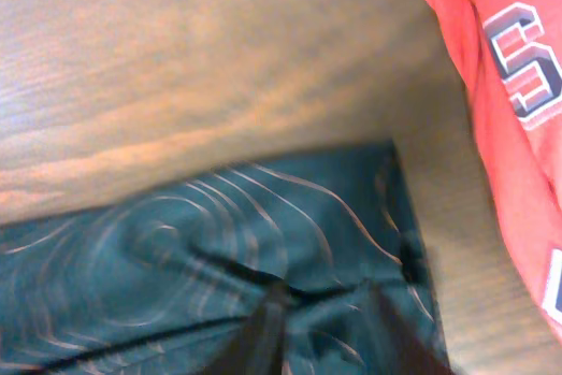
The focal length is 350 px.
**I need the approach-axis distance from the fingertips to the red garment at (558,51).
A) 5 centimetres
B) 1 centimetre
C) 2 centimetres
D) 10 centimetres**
D) 10 centimetres

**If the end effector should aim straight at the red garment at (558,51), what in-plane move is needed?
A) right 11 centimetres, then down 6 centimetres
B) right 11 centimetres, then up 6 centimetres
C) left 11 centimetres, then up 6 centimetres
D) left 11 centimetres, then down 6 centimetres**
B) right 11 centimetres, then up 6 centimetres

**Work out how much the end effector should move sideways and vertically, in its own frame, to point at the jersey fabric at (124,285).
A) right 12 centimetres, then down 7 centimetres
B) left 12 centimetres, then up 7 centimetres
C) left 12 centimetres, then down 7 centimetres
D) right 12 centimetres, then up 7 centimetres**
C) left 12 centimetres, then down 7 centimetres

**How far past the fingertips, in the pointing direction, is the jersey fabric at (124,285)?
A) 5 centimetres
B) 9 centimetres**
B) 9 centimetres

